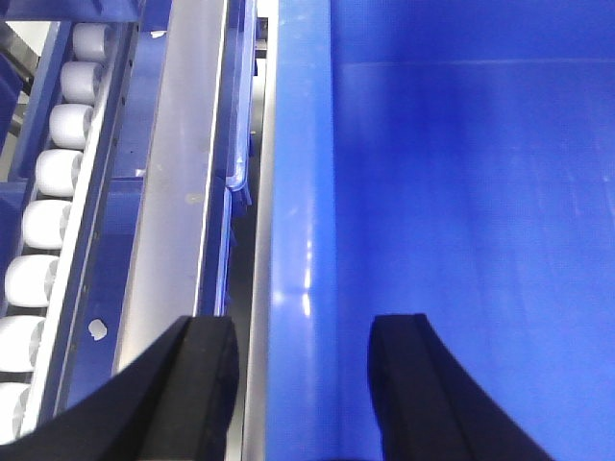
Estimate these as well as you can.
How far into the scene is the spot at [458, 111], counting from the camera, in meters? Round it.
The depth at the spot at [458, 111] is 0.30m.
How far into the scene is the spot at [543, 432], counting from the camera, in meters? Round it.
The depth at the spot at [543, 432] is 0.25m.
How far into the scene is the spot at [499, 327], counting from the camera, in meters? Round it.
The depth at the spot at [499, 327] is 0.26m.
How far into the scene is the spot at [500, 216], counting from the camera, in meters? Round it.
The depth at the spot at [500, 216] is 0.28m.
How far into the scene is the spot at [151, 434], counting from the camera, in meters? Round it.
The depth at the spot at [151, 434] is 0.08m.
